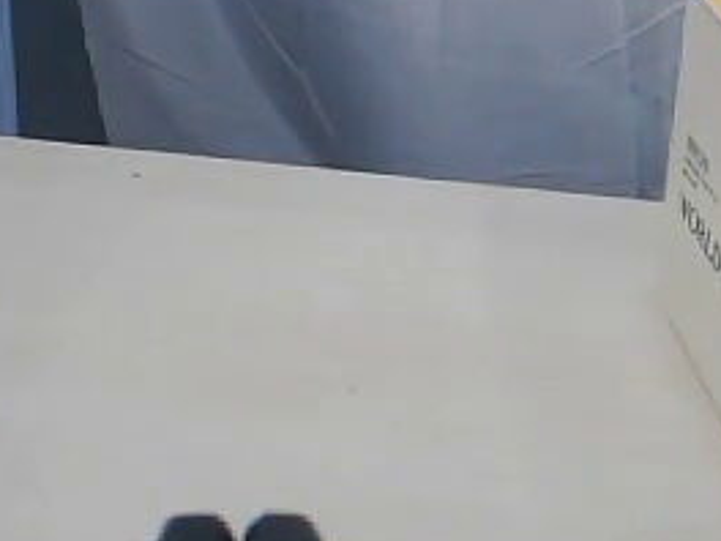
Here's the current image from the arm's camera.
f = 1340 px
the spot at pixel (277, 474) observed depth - 47.1 cm
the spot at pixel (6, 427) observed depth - 48.3 cm
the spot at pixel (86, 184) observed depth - 67.7 cm
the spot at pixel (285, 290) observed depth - 59.0 cm
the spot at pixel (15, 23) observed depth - 107.4 cm
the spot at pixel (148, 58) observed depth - 99.9 cm
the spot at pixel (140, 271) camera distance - 59.6 cm
